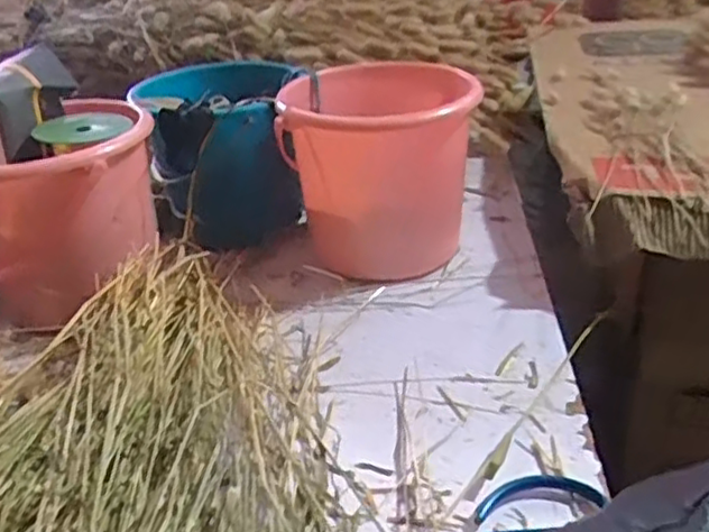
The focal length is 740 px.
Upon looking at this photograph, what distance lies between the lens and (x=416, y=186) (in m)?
0.768

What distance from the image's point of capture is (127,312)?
26.15 inches

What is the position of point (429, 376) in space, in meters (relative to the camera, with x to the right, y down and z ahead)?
(0.067, 0.099, 0.662)

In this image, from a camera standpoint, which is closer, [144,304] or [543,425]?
[543,425]

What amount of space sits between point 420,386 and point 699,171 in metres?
0.365

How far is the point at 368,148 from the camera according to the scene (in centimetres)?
73.1

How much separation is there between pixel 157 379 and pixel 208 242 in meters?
0.324

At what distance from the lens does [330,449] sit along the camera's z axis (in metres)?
0.567

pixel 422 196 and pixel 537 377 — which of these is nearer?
pixel 537 377

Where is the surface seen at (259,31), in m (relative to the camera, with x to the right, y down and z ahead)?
(-0.126, -0.311, 0.988)

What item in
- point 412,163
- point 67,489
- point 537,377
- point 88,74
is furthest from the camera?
point 88,74

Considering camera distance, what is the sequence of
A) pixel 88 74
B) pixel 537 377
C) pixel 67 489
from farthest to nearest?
pixel 88 74 > pixel 537 377 > pixel 67 489

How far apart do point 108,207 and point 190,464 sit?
30.0cm

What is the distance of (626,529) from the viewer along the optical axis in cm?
31.6

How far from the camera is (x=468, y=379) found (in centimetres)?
65.1

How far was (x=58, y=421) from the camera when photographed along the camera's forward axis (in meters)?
0.554

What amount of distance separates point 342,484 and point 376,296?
27.2 centimetres

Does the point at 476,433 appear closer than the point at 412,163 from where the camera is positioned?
Yes

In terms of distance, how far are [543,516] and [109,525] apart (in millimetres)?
304

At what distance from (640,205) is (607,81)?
358 mm

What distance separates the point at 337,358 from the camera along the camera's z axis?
715 mm

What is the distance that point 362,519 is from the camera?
1.746ft

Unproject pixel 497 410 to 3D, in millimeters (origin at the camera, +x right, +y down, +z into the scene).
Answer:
(122, 123, 631)
